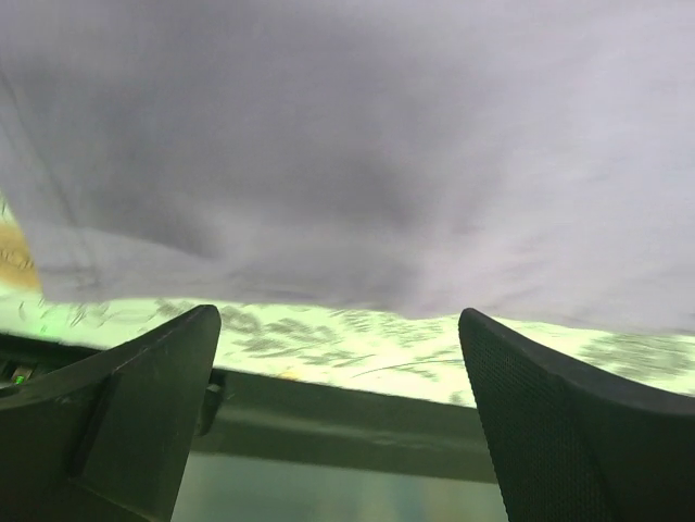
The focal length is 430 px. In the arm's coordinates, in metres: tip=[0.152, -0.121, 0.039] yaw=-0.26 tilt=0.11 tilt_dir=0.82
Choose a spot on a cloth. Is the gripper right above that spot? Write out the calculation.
Cloth: at (414, 158)
Where the gripper would land: (331, 256)
Error right in the image ~ 0.028 m
Error up in the image ~ 0.044 m
Image right, in the arm's axes = (cos(yaw), sin(yaw)) = (cos(-0.26), sin(-0.26)) = (0.966, -0.257)
Image up, in the arm's axes = (-sin(yaw), cos(yaw)) = (0.257, 0.966)
Move = error right * image right + error up * image up = 0.028 * (0.966, -0.257) + 0.044 * (0.257, 0.966) = (0.038, 0.035) m
Target = tip + move = (0.152, -0.121) + (0.038, 0.035) = (0.190, -0.086) m
Distance to move = sqrt(0.038**2 + 0.035**2) = 0.052 m
Lined up (within 0.02 m)? 0.052 >= 0.02, so no
